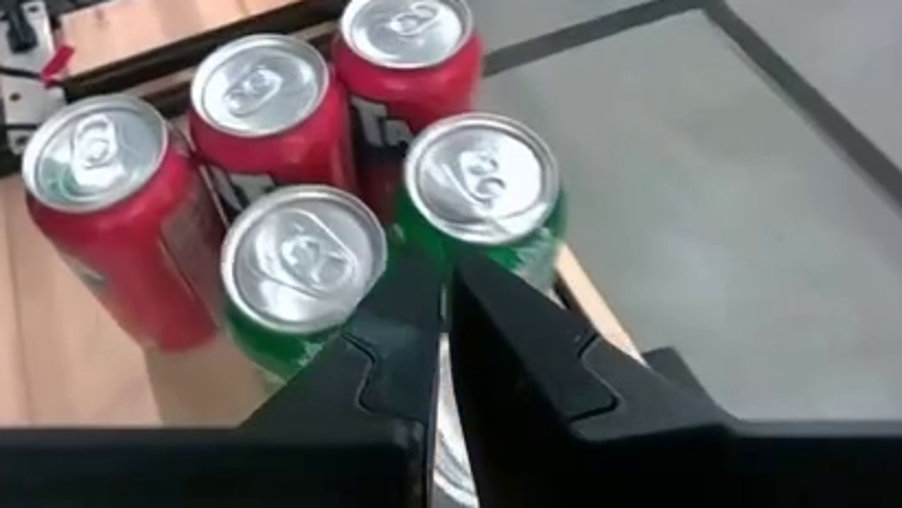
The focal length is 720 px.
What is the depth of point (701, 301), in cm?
138.7
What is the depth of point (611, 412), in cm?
6.0
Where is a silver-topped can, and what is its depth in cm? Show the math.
Position in the image: (307, 241)
Endpoints: (231, 332), (360, 203)
Size in pixels = √((360 - 231)² + (332 - 203)²) = 182 px
True size ≈ 5.9 cm
Distance = focal length · true size / size in pixels = 720 · 5.9 / 182 = 23.3 cm
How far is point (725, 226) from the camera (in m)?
1.482
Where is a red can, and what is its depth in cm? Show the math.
Position in the image: (121, 209)
Endpoints: (77, 271), (197, 172)
Size in pixels = √((197 - 77)² + (271 - 172)²) = 156 px
True size ≈ 5.8 cm
Distance = focal length · true size / size in pixels = 720 · 5.8 / 156 = 26.8 cm
